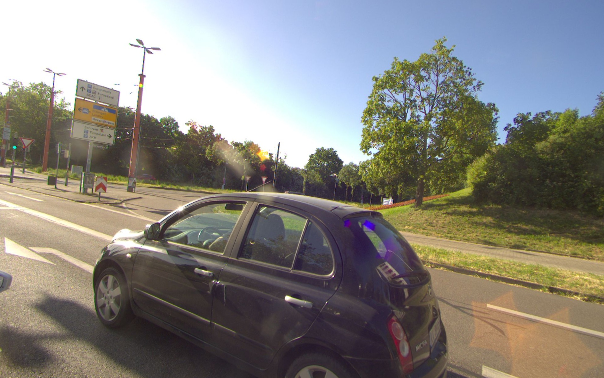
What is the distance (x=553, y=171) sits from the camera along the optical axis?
1770 centimetres

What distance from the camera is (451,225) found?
18.3 meters

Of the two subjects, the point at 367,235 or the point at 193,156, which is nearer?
the point at 367,235

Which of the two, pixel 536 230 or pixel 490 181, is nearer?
pixel 536 230

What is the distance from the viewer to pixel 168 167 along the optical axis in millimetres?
68169

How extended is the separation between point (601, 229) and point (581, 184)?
2.95 meters

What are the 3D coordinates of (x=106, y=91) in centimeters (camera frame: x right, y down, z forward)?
(-1183, -614, 1866)

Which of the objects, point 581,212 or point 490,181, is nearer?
point 581,212

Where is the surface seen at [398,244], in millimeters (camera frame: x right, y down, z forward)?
(750, 356, 2450)

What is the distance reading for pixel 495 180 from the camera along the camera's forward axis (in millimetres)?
20530

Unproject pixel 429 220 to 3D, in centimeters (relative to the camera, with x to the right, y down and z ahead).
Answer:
(802, 144, 1977)

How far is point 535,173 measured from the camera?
18215mm

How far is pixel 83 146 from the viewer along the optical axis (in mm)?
58655

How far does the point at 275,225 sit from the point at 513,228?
59.2ft

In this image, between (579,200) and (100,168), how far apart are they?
232 feet

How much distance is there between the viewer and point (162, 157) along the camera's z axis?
230 feet

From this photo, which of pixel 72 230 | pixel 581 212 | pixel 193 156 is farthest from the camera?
pixel 193 156

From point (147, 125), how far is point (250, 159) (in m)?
30.4

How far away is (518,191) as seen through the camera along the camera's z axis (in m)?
18.2

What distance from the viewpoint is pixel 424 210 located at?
72.5ft

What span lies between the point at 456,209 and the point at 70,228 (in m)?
20.4

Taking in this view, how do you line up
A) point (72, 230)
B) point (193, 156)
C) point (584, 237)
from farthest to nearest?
point (193, 156) → point (584, 237) → point (72, 230)

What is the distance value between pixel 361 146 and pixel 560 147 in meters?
12.6
